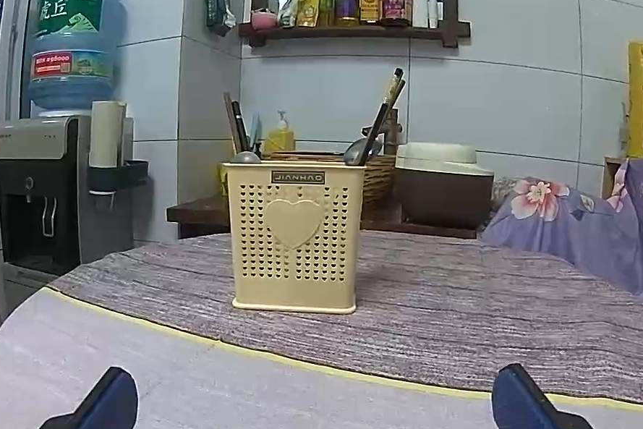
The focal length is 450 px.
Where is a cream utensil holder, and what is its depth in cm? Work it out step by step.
Position in the image: (295, 215)
Edges: (232, 232), (357, 238)
Apparent size = √((357 − 232)² + (238 − 232)²) = 125 px
Physical size ≈ 12.9 cm
Depth = focal length × physical size / apparent size = 450 × 12.9 / 125 = 46.4 cm
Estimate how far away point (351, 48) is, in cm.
139.4
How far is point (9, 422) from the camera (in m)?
0.235
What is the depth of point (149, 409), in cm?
28.0
